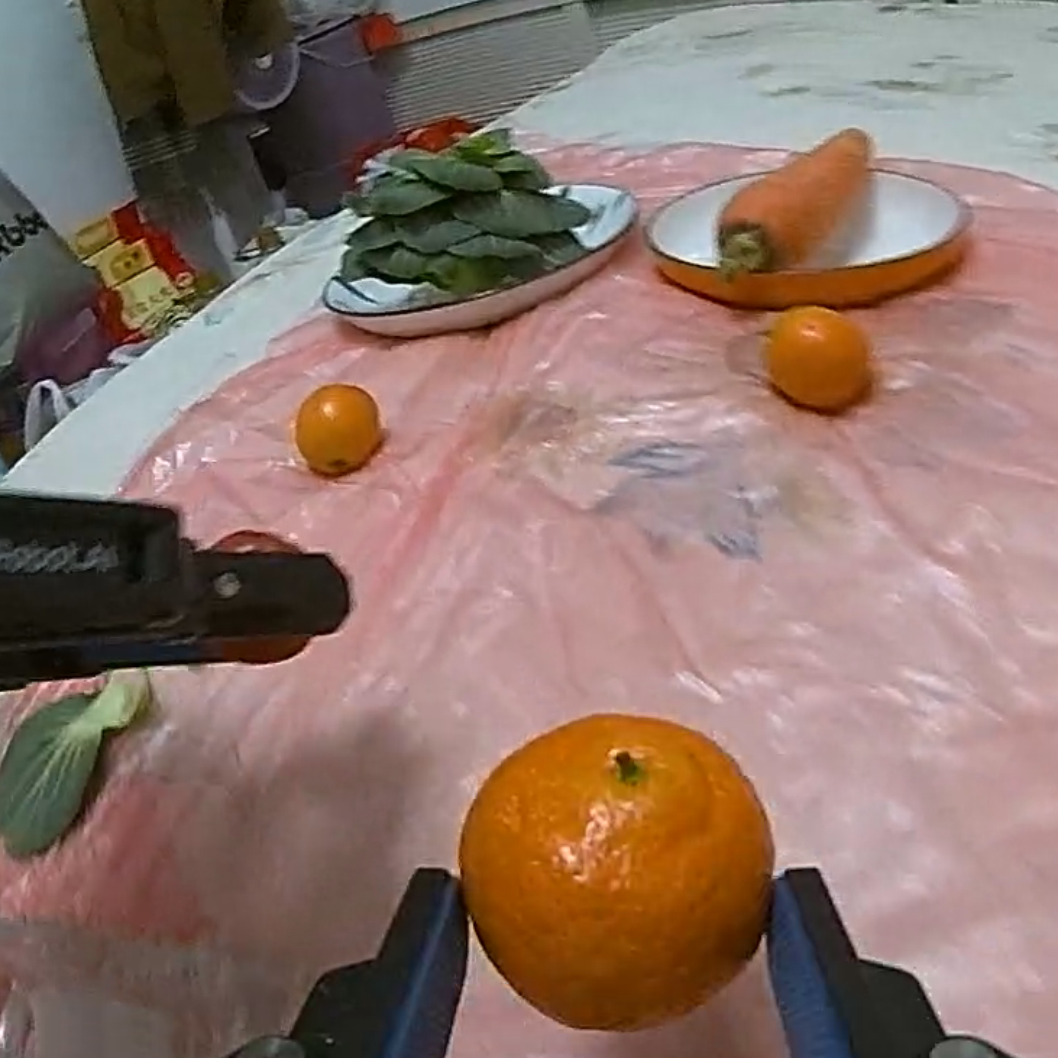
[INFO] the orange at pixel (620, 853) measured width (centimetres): 4
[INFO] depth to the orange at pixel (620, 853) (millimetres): 107
